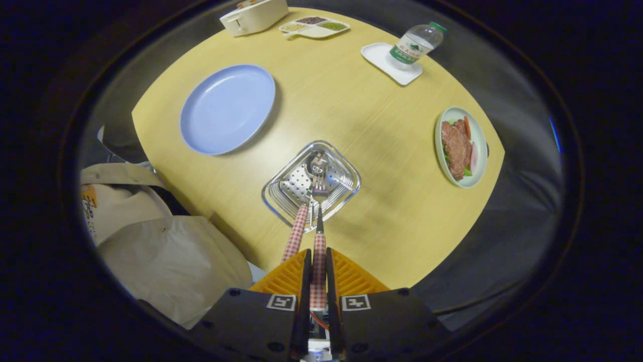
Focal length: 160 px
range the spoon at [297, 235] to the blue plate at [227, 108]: 0.29 m.
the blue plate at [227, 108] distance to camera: 0.24 m.
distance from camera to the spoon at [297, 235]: 0.16 m.
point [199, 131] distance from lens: 0.24 m.
